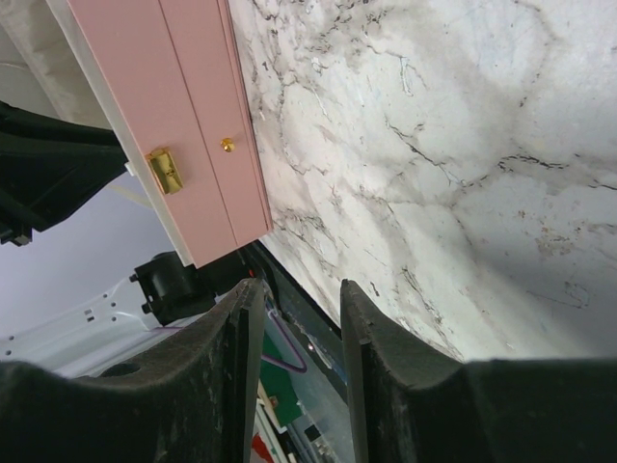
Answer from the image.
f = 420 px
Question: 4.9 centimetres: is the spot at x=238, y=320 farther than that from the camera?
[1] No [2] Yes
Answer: 2

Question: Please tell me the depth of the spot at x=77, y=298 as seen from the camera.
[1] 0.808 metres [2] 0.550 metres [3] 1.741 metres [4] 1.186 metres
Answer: 1

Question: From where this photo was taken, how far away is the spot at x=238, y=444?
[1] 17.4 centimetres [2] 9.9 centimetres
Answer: 2

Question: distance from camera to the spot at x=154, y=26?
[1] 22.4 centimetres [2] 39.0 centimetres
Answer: 1

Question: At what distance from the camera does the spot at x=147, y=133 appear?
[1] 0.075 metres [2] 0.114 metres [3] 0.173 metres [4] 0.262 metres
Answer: 4

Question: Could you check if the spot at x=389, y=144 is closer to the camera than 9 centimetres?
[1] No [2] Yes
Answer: 1

